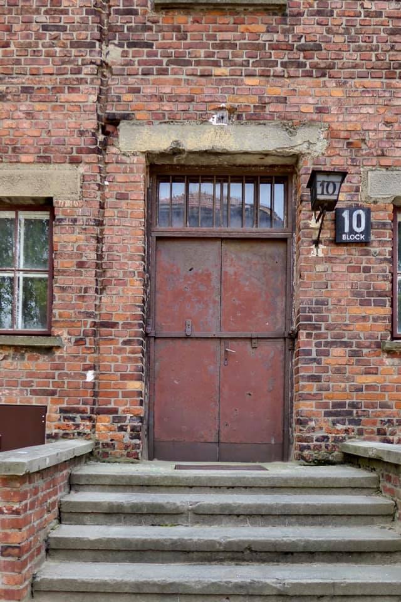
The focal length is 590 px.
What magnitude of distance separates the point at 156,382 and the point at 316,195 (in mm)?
2394

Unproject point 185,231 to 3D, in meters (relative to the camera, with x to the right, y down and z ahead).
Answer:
(-0.15, -0.70, 5.97)

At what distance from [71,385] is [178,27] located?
3.65 m

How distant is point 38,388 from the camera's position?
5.55 meters

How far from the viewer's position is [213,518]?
449cm

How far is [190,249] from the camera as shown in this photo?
6031 mm

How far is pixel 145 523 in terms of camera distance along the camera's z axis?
14.7ft

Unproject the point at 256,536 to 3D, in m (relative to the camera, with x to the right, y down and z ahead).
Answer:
(0.40, 1.70, 4.25)

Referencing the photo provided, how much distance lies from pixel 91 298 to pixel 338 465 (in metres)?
2.78

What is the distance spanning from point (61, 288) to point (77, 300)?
0.64ft

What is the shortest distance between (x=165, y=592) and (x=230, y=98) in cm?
439

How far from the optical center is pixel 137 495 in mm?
4676

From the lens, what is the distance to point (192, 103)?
19.0ft

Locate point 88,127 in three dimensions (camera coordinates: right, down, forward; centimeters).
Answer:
(-109, -168, 573)

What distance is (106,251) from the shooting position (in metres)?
5.69

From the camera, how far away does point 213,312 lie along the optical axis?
5.97 metres

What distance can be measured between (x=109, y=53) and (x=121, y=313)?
2.57m

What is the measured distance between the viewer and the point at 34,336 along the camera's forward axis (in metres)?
5.70
